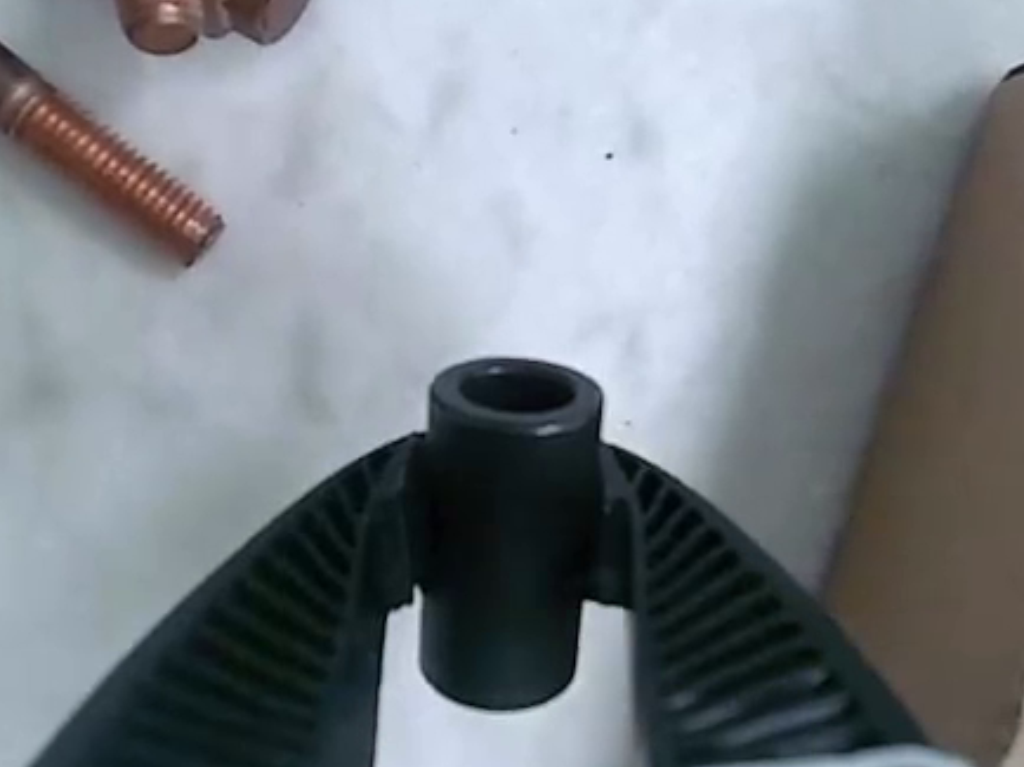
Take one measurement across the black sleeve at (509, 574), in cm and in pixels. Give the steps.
Real size ≈ 4.2 cm
Edge pixels: (509, 359), (509, 709)
Size in pixels = 709 − 359 = 350 px
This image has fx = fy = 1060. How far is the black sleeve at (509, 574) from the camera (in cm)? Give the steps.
Distance = focal length × real size / size in pixels = 1060 × 4.2 / 350 = 12.7 cm
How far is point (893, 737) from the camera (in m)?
0.09
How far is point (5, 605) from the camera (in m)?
0.15
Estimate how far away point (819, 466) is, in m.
0.18
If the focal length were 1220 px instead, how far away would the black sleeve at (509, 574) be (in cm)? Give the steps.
Distance = focal length × real size / size in pixels = 1220 × 4.2 / 350 = 14.6 cm
